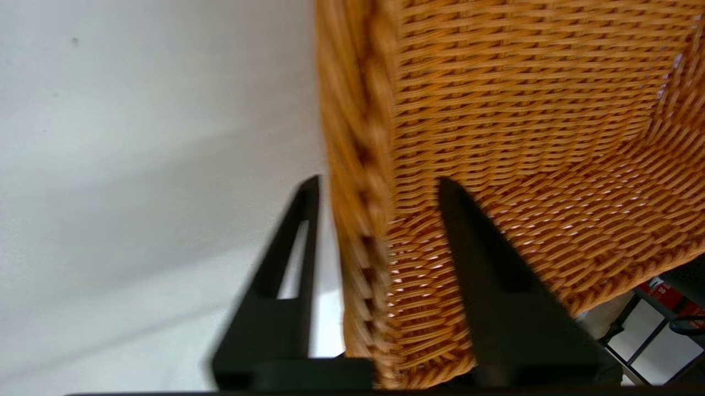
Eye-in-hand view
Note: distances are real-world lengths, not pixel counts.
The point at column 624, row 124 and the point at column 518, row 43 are 123 millimeters apart.
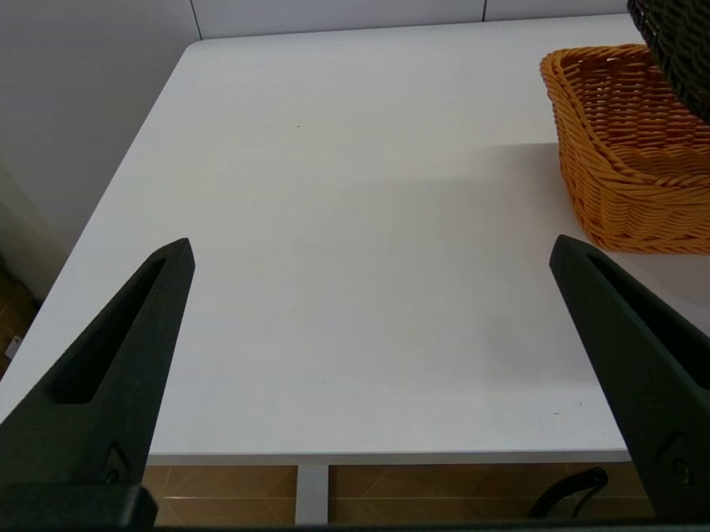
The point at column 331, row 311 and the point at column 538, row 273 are 157 millimeters apart.
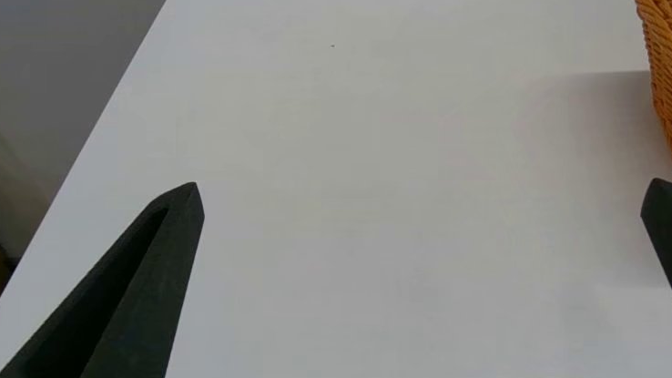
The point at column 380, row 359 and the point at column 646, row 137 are 249 millimeters apart.
